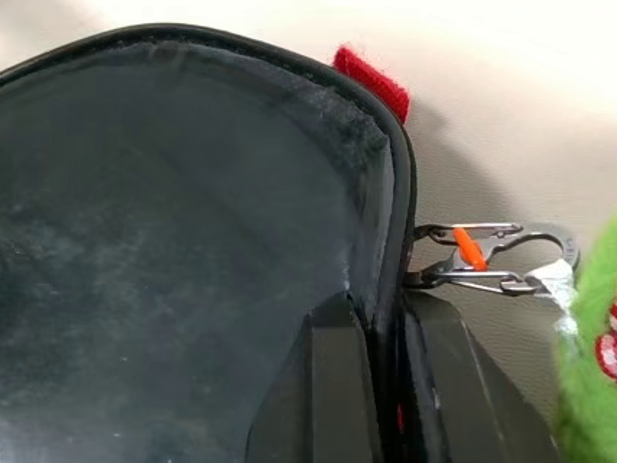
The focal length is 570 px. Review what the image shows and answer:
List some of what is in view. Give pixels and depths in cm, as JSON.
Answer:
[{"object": "small metal clip", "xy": [489, 251], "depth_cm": 10.0}]

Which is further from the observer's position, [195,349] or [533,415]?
[195,349]

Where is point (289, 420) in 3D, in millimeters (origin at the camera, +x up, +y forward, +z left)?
(-22, 66, 2)

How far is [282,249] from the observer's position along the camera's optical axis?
111mm

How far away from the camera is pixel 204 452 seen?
94 mm

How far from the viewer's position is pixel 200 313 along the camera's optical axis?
10.8 cm

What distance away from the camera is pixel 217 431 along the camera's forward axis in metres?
0.096

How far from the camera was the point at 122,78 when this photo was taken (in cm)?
14.5

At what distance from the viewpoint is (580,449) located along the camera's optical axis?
3.21 inches

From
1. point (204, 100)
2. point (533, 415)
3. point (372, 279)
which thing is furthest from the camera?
point (204, 100)

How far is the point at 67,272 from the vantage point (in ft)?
0.390

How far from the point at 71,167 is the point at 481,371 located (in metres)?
0.105

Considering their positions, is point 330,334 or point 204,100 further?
point 204,100

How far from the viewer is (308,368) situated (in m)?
0.073

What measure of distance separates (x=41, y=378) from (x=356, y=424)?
0.239ft

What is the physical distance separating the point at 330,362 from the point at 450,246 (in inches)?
1.90

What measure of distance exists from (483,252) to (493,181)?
0.052m

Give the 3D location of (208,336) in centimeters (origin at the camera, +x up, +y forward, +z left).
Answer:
(-2.0, 10.6, 1.9)
